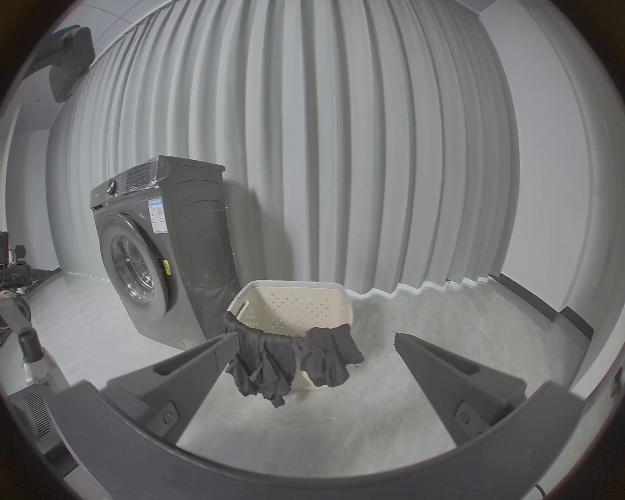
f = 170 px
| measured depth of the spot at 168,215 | 16 inches |
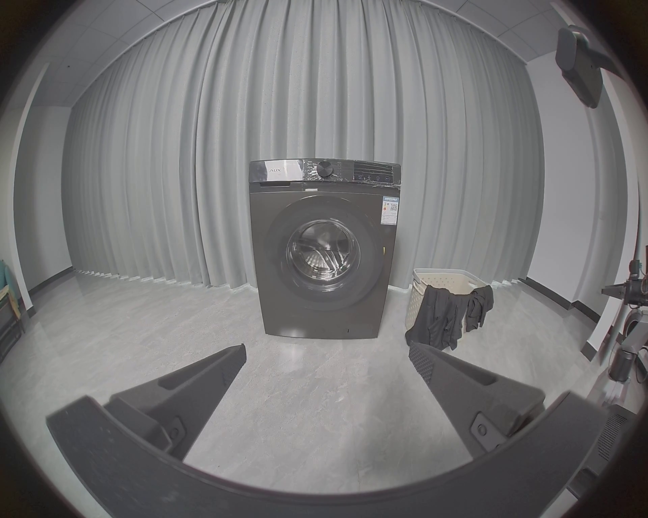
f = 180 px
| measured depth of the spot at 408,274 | 51 inches |
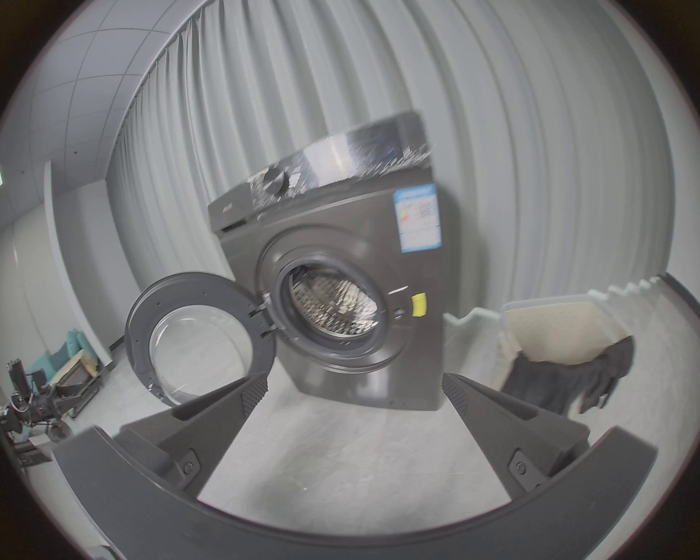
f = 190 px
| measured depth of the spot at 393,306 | 16 inches |
